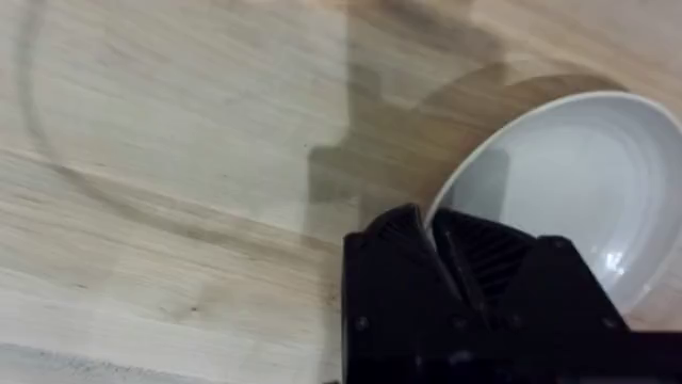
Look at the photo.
depth to the spot at (98, 265) ... 9.1 inches
estimated depth of the spot at (226, 121) ... 7.9 inches
depth of the plate located at (577, 182) ... 8.5 inches
closer to camera (the spot at (664, 256) vs the spot at (164, 363)) ... the spot at (664, 256)
the spot at (29, 128) observed depth ... 7.6 inches
the spot at (376, 102) depth ... 7.9 inches
